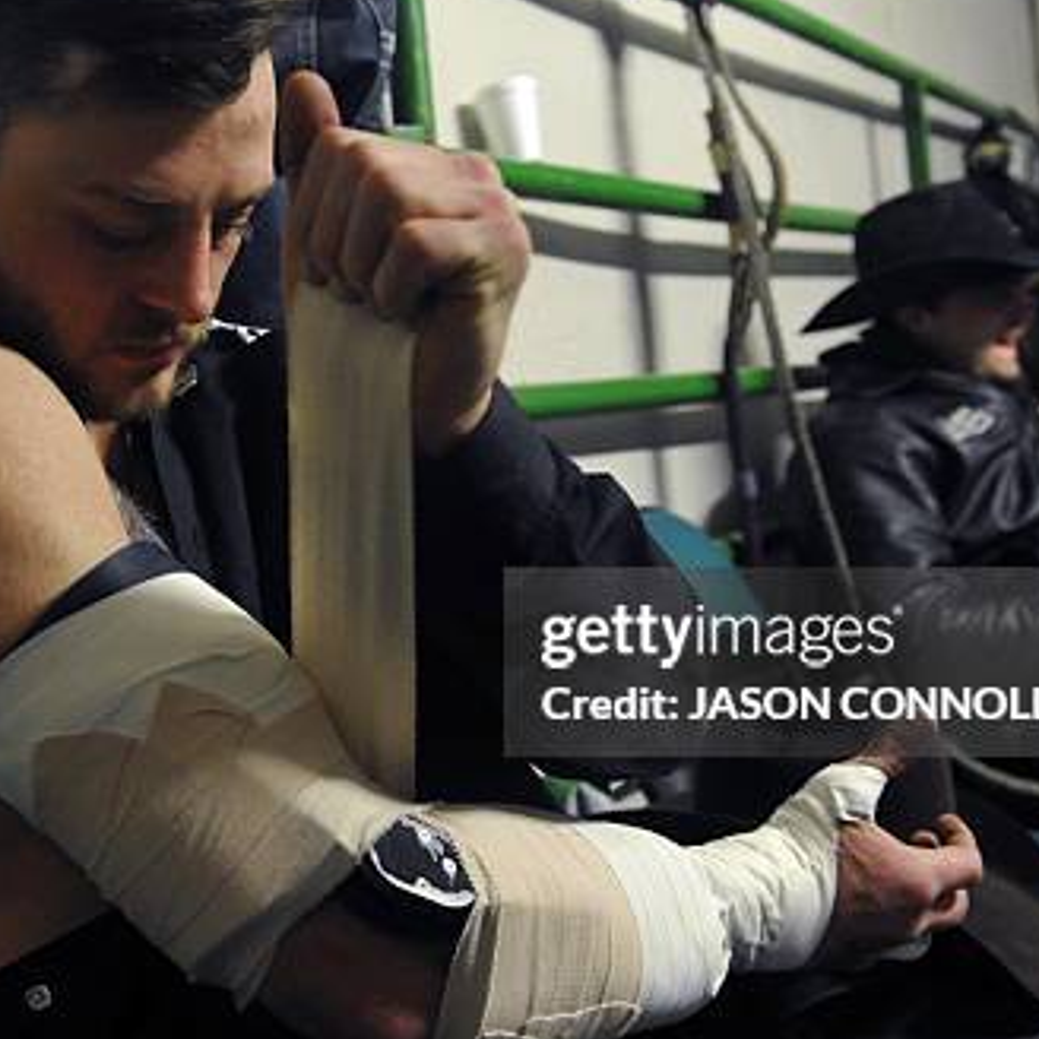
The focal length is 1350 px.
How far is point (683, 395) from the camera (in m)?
1.652
